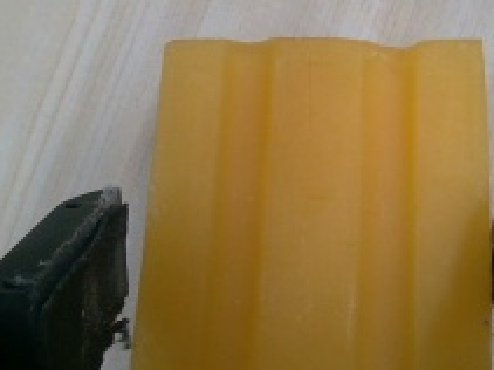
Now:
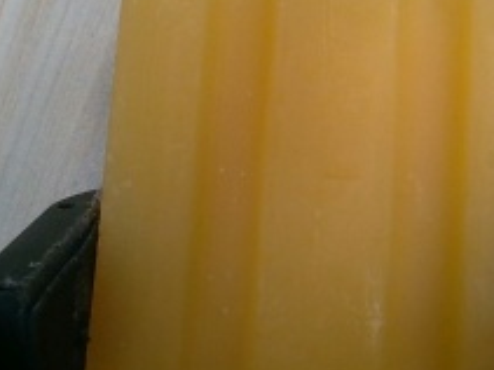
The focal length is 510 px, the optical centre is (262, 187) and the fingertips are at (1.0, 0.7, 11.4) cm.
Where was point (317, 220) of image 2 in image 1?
[303, 230]
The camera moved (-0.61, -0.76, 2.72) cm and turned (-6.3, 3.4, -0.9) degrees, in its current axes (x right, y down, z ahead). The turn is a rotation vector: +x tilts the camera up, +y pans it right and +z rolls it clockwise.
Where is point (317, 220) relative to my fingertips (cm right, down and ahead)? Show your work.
Same point in image 1: (303, 230)
Lens distortion: small
With the camera's turn undone = (303, 230) rotated by (6.3, -3.4, 0.9) degrees = (272, 174)
Shift in y = 174 − 220 = -46 px
Pixels from centre = 174 − 187 = -13 px
Depth = (focal length × move down − pixels from centre × move ahead) / shift = (510 × (-0.76) − (-13) × 2.72) / (-46) = (-387.6 − (-35.36)) / (-46) = -352.24 / (-46) = 7.7 cm
Right of the camera = (x − centre x) × depth / focal length = (317 − 262) × 7.7 / 510 = 0.8 cm
Down from the camera = (y − centre y) × depth / focal length = (220 − 187) × 7.7 / 510 = 0.5 cm
Offset = (right, down, depth) − fingertips = (0.8, 0.5, 7.7) − (1.0, 0.7, 11.4) = (-0.2, -0.2, -3.7) cm
Is that point where the fingertips would close? maybe
